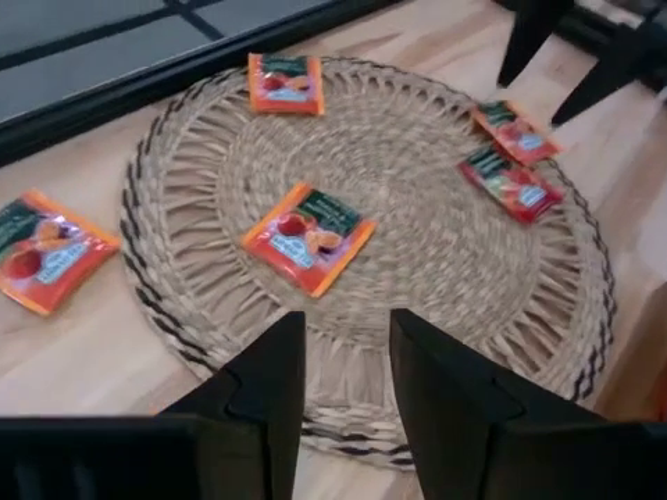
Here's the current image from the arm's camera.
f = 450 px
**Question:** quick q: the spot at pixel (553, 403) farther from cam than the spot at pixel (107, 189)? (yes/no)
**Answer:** no

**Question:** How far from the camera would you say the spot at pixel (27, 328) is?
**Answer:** 24 cm

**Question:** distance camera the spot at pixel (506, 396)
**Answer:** 7 cm

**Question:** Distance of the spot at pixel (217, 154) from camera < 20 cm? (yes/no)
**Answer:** no

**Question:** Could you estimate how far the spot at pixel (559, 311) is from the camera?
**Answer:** 32 cm

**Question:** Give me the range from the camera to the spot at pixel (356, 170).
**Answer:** 36 cm

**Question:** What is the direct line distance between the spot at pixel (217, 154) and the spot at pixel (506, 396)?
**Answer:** 31 cm

